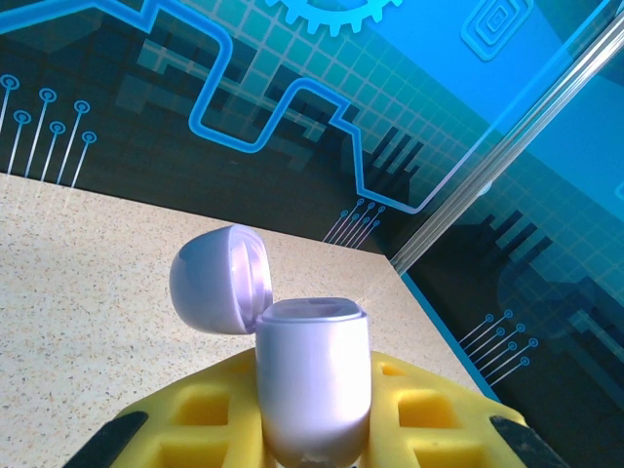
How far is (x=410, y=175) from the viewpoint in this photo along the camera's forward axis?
83.5 centimetres

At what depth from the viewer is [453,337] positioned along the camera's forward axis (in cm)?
89.6

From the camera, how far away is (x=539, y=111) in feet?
2.695

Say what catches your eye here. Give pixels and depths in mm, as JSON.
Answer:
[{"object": "lilac charging case", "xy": [314, 380], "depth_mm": 60}]

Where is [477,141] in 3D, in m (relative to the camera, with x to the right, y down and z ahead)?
(0.371, -0.205, 0.847)

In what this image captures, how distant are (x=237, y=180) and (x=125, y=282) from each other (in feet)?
0.860

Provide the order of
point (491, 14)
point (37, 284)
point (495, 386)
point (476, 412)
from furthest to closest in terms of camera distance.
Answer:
point (495, 386)
point (491, 14)
point (37, 284)
point (476, 412)

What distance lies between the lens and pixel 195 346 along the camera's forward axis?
0.464 meters

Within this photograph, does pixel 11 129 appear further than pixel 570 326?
No

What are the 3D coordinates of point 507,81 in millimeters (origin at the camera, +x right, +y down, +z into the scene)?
(393, -305, 756)

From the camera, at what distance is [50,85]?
1.486 ft

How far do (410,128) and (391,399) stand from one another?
28.96 inches

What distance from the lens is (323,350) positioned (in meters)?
0.060

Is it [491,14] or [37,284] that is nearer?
[37,284]

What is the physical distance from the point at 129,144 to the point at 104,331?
0.270 meters

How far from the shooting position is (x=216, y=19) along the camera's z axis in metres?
0.478

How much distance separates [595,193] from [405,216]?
0.384 metres

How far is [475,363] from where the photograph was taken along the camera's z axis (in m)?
0.855
